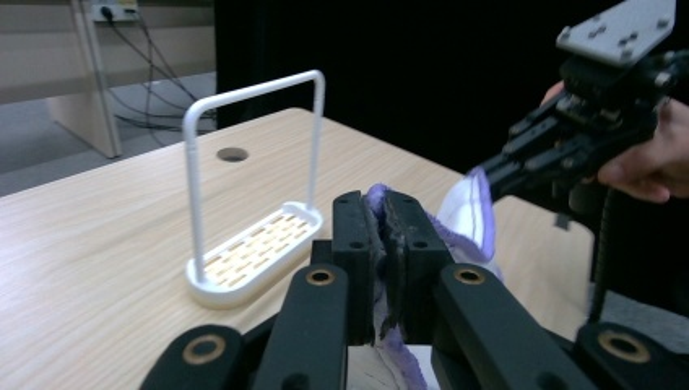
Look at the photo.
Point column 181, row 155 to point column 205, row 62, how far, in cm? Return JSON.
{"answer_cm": 144.5}

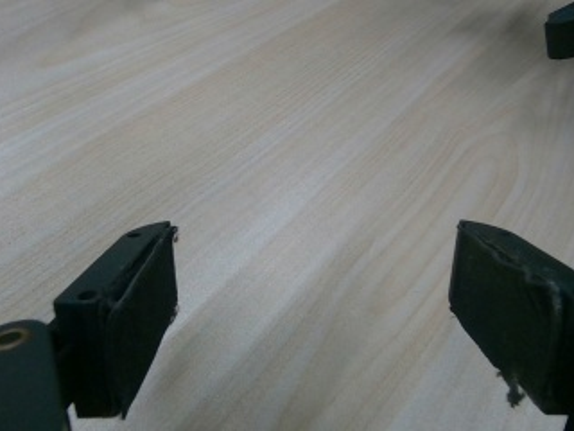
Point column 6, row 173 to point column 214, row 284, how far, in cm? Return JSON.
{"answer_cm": 8.7}

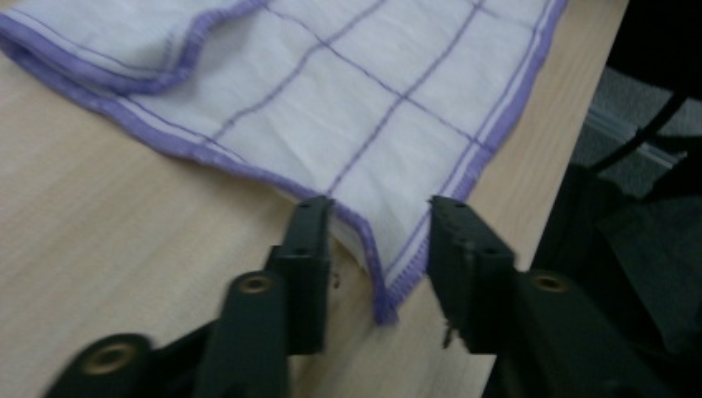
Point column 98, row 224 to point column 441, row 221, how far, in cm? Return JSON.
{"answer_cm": 10.6}

